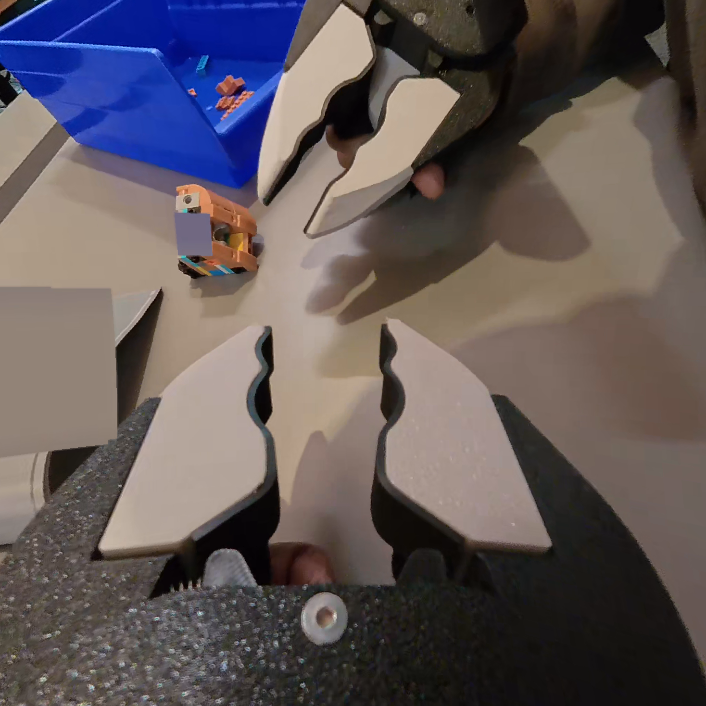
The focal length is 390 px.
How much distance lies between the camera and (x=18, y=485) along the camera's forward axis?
152 mm

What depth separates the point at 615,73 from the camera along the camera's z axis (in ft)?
0.979

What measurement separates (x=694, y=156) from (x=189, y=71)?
0.508 metres

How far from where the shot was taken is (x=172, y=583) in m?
0.060

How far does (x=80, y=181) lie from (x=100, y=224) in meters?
0.096

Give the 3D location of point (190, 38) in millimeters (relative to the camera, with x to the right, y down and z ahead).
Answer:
(-200, -381, 457)

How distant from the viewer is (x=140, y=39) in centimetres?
43.2

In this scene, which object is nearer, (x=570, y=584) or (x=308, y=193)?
(x=570, y=584)

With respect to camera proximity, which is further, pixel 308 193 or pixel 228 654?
pixel 308 193

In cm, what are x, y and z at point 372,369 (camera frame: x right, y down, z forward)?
(0.8, 0.8, 20.2)

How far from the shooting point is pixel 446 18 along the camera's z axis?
0.176 meters

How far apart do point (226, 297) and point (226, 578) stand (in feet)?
0.705

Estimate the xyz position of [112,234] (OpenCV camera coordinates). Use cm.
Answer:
(-20.3, -9.9, 31.1)

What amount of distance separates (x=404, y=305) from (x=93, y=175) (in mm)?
362

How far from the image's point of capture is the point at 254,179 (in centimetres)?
31.5

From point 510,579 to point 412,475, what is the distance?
0.072 feet

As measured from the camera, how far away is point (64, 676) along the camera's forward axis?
0.042m

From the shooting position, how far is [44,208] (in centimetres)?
35.5

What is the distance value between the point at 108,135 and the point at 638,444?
466 mm

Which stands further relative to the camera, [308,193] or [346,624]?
[308,193]

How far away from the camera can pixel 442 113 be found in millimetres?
179
